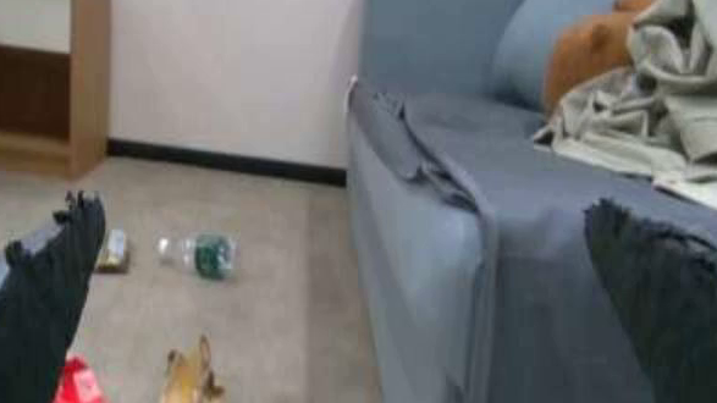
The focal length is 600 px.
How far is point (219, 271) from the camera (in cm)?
123.8
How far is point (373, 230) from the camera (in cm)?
103.5
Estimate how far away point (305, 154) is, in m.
2.06
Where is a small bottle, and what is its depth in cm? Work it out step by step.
Position in the image: (208, 254)
Edge pixels: (158, 250), (233, 259)
Span in pixels = √((233 − 158)² + (259 − 250)²) = 76 px
Physical span ≈ 16.9 cm
Depth = focal length × physical span / span in pixels = 600 × 16.9 / 76 = 133.4 cm
